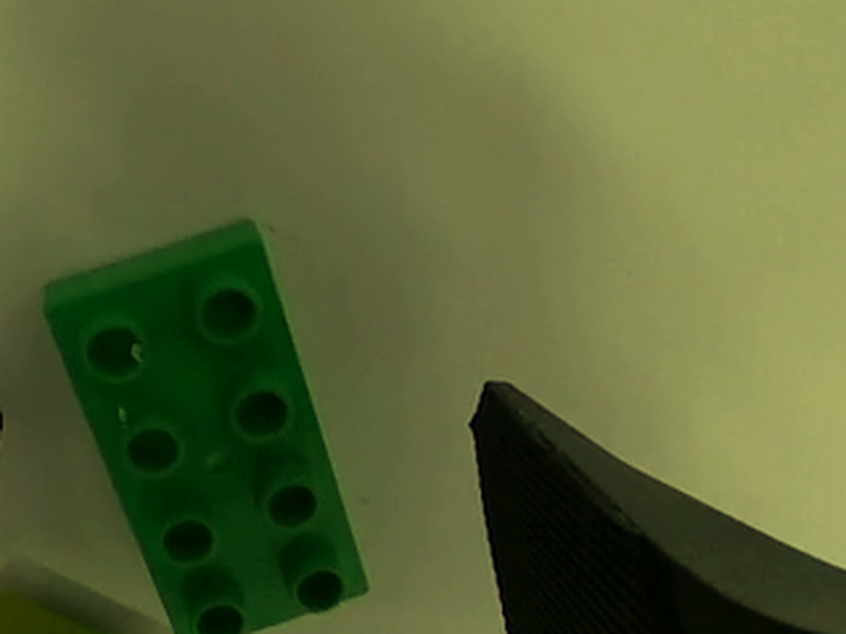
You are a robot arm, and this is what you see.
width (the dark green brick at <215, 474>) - 31 mm
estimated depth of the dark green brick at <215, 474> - 151 mm
